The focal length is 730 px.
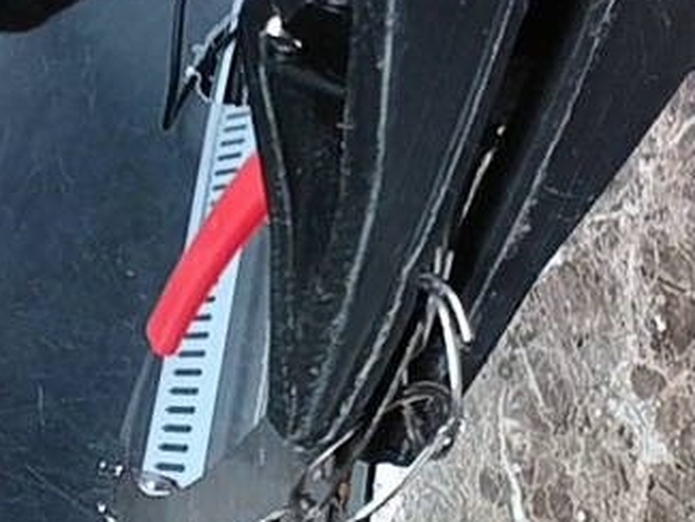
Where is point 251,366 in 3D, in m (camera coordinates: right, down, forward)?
(-0.050, 0.056, 0.384)

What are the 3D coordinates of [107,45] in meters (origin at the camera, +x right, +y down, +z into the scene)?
(-0.193, -0.174, 0.554)

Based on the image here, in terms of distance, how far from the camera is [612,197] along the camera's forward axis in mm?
362

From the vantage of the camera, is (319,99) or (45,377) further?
(45,377)

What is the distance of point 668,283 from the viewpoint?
1.094 ft

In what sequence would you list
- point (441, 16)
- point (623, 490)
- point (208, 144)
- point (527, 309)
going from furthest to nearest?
1. point (208, 144)
2. point (527, 309)
3. point (623, 490)
4. point (441, 16)

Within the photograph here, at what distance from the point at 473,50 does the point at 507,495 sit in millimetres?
272

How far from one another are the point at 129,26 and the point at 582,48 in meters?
0.54

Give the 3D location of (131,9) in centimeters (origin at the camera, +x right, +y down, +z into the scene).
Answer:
(-17.7, -20.8, 56.5)

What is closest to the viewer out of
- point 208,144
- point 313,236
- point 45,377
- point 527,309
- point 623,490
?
point 313,236

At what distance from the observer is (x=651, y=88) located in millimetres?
95

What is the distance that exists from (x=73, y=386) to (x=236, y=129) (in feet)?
0.63

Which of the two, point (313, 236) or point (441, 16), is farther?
point (313, 236)

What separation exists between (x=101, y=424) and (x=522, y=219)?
35.6 centimetres

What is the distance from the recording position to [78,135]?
51.7 cm

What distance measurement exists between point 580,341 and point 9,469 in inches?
13.02

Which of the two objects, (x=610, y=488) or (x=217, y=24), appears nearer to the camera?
(x=610, y=488)

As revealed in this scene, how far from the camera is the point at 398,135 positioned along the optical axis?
0.281 ft

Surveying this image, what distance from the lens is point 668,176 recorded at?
356mm

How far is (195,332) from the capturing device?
40.5cm

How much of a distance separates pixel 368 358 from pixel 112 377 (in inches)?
13.73

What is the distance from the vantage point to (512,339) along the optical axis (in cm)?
34.9

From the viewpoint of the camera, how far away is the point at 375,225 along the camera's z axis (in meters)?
0.09
